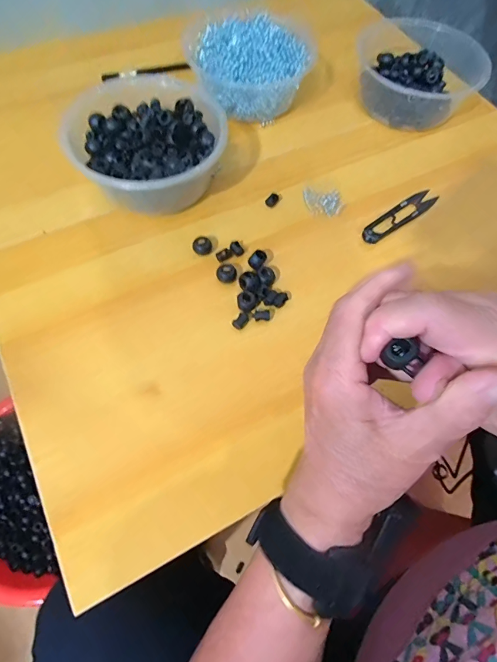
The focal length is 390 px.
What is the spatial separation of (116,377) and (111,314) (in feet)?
0.181

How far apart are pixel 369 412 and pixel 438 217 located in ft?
0.916

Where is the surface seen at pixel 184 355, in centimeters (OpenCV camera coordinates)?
(-5.0, 1.9, 30.0)

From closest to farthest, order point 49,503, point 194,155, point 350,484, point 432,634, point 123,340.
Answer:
point 350,484 → point 432,634 → point 49,503 → point 123,340 → point 194,155

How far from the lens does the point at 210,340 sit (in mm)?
308

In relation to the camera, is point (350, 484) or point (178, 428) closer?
point (350, 484)

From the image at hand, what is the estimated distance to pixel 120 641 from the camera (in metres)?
0.261

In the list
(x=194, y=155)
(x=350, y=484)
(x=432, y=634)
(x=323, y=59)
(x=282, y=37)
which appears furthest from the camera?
(x=323, y=59)

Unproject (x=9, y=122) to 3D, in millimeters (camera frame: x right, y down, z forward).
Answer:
(-254, -221, 410)

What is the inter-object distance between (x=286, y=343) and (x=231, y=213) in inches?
5.61

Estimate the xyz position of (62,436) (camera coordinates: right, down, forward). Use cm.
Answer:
(-12.8, 7.3, 26.6)

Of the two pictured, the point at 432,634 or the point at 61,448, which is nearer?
the point at 432,634

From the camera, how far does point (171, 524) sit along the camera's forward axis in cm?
25.5

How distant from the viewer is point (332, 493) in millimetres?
184

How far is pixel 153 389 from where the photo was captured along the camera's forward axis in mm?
288

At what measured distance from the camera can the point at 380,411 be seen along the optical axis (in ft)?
0.583

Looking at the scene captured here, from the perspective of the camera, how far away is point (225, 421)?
0.280m

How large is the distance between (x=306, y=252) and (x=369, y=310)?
7.15 inches

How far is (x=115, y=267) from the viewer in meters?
0.336

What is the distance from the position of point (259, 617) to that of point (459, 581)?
0.143 m

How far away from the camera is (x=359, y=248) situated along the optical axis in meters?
0.361

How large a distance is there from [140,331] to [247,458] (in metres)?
0.128

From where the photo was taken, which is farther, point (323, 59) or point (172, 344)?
point (323, 59)
